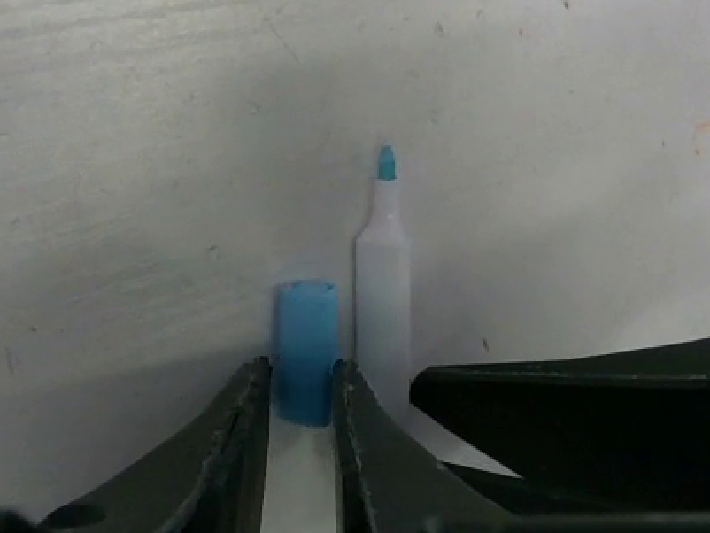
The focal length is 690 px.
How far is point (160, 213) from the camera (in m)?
0.132
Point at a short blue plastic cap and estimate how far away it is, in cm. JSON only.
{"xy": [305, 351], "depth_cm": 14.9}
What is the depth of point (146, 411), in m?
0.139
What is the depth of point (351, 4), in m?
0.144
